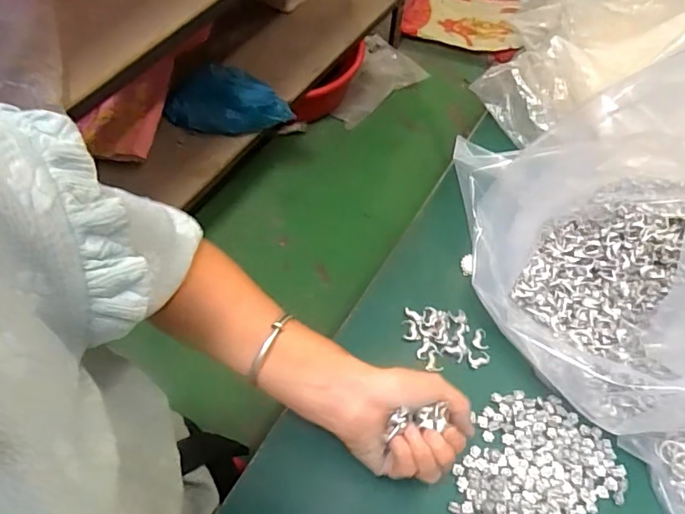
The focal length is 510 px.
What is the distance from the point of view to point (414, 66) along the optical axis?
5.426ft

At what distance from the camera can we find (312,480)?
1.345ft

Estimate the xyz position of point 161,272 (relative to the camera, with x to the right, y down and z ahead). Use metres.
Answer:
(-0.126, 0.010, 0.356)

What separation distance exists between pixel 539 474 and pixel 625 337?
13.8 cm

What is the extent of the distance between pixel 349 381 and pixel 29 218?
0.222 meters

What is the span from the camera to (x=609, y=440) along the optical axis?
1.426 feet

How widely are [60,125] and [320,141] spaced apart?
1.295 metres

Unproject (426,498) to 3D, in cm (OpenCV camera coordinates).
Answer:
(6.7, 19.2, 41.0)

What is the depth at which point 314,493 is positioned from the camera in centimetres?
40.5

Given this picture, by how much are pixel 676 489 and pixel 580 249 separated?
0.685 ft

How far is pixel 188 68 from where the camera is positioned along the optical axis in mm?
1164

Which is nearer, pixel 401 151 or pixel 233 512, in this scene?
pixel 233 512

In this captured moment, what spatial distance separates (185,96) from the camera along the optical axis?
3.898 ft

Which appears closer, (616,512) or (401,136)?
(616,512)

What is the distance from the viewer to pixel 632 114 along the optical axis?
1.753 ft

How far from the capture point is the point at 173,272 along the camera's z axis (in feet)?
1.198

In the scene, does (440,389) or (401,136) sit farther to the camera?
(401,136)

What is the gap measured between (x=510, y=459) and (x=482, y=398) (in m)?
0.052

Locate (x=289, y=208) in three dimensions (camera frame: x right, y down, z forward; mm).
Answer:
(-147, -136, 1429)

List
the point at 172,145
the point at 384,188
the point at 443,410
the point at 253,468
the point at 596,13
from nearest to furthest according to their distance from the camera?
1. the point at 443,410
2. the point at 253,468
3. the point at 596,13
4. the point at 172,145
5. the point at 384,188

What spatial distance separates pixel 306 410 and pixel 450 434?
0.102m

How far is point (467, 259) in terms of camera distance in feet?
1.690

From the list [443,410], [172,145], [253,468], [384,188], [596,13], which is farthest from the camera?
[384,188]
